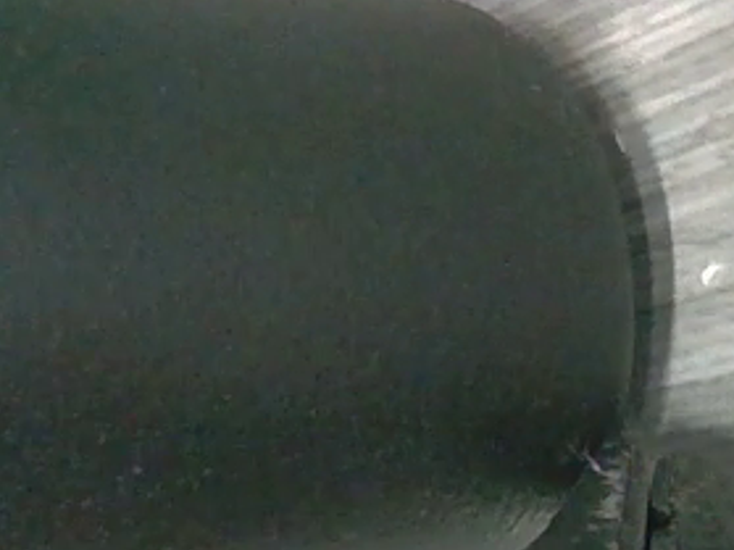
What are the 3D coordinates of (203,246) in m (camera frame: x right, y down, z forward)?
(-0.014, -0.003, 0.115)

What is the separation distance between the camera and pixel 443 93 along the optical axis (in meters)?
0.140

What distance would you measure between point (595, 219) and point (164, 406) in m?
0.061

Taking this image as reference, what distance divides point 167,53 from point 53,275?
2.6 cm

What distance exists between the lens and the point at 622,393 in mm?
149

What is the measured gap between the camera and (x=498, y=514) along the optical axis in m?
0.139

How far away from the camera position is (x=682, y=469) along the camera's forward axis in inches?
5.11

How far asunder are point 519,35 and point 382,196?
0.170ft

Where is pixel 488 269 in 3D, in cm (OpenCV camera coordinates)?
(1.4, -0.1, 13.3)

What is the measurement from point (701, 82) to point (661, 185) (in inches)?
0.58

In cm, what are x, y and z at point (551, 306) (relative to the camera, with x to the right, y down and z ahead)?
(2.3, 0.4, 13.8)

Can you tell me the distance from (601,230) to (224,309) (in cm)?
5.4

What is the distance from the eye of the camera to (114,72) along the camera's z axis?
0.117 metres

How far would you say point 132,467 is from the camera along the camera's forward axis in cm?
11.2

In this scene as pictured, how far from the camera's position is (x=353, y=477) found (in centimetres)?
12.5

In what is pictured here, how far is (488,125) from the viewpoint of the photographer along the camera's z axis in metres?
0.141

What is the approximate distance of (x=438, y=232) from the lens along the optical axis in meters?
0.130
